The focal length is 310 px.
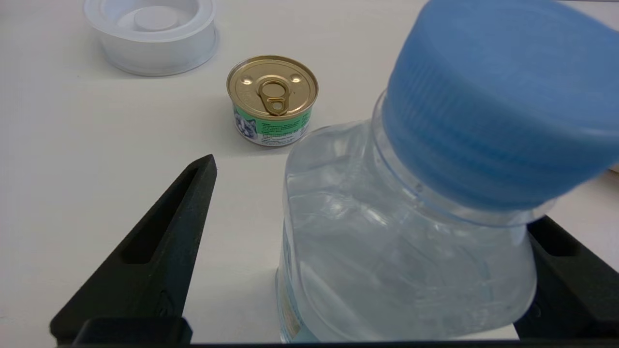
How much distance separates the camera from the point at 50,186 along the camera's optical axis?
20.4 centimetres

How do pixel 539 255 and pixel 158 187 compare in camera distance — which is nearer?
pixel 539 255

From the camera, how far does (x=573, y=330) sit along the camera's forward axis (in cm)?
6.6

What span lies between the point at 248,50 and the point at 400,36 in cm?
17.9

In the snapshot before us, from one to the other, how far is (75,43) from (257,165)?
0.21m

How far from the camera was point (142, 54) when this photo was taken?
0.26 metres

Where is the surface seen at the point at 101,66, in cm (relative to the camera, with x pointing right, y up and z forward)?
(-18.6, 9.7, 26.9)

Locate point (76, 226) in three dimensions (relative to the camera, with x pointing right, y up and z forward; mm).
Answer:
(-148, -30, 192)

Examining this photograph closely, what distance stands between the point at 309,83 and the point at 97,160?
0.535 ft

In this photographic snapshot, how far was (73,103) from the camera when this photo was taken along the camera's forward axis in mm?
244

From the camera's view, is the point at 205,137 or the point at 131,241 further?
the point at 205,137

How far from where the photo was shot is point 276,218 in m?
0.21

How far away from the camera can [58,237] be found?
7.37 inches

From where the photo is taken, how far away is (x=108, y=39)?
24.9 centimetres

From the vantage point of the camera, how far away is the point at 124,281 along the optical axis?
0.222ft

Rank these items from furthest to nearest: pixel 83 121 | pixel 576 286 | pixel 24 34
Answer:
pixel 24 34 → pixel 83 121 → pixel 576 286

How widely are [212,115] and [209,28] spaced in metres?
0.09
